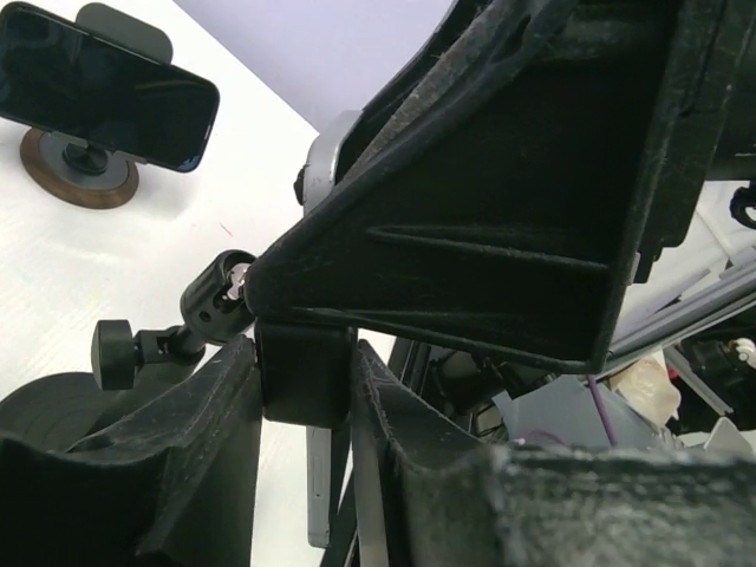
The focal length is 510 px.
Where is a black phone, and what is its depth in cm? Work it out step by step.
Location: (70, 85)
Edge pixels: (83, 138), (114, 45)
Size in the image = sqrt((114 - 83)^2 + (138 - 45)^2) = 98 px
Real size: about 6.8 cm
Distance = focal length * real size / size in the image = 510 * 6.8 / 98 = 35.4 cm
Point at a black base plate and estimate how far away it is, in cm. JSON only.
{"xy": [45, 414], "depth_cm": 29.3}
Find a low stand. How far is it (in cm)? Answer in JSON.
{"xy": [84, 174], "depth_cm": 41.6}
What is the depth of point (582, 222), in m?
0.099
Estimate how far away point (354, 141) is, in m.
0.136
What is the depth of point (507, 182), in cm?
10.0
